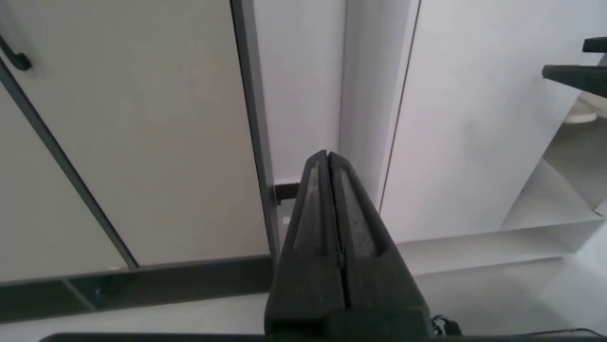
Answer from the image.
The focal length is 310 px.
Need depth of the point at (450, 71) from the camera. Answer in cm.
~28.2 centimetres
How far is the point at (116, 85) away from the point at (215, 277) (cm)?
~30.0 centimetres
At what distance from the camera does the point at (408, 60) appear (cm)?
~27.8 centimetres
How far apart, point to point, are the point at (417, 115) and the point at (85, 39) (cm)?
~29.6 centimetres
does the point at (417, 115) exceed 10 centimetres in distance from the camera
Yes
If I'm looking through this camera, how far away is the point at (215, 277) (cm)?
~45.3 centimetres
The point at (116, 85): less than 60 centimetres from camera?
Yes
